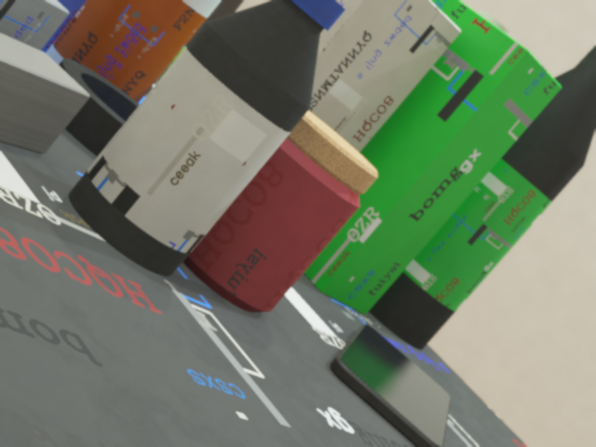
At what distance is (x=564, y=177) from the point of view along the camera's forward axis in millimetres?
870

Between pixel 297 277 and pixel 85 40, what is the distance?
248mm

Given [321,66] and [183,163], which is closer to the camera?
[183,163]

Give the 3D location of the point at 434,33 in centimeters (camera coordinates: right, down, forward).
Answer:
(9.0, -12.6, 78.1)

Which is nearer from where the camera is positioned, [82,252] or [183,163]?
[82,252]

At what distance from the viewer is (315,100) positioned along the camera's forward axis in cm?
75.9

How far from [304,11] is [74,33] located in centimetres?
27.6

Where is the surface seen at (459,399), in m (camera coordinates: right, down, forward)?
(0.116, 0.126, 0.846)

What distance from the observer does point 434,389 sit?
759 mm

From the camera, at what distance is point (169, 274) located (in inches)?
22.28

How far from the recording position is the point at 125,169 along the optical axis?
1.773ft

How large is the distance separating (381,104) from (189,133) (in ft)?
0.93

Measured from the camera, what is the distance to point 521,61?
0.78 m

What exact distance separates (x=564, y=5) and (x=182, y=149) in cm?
368.9

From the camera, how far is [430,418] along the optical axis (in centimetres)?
67.6

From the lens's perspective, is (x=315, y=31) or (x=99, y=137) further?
(x=99, y=137)

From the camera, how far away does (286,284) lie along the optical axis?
0.62 meters
